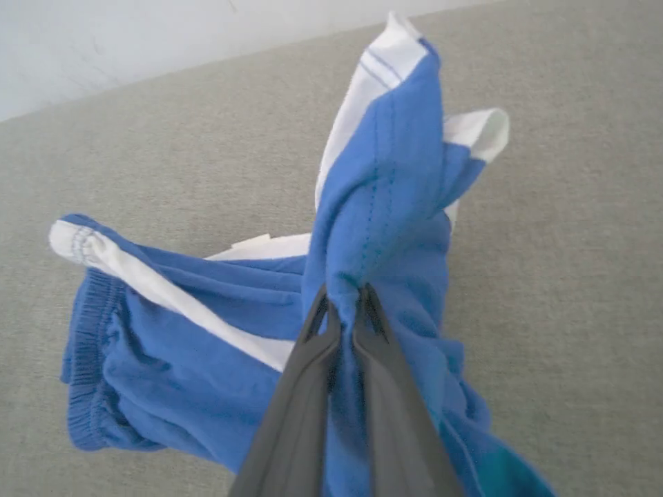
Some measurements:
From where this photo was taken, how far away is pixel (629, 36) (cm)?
Around 22.3 centimeters.

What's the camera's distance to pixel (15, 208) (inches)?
Around 12.9 inches.

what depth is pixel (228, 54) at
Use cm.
Around 48.2 centimeters.

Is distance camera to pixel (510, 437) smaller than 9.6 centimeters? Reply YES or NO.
NO.

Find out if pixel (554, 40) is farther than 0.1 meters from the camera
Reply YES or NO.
YES.

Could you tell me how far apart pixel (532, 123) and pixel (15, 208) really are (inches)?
Around 17.6 inches.

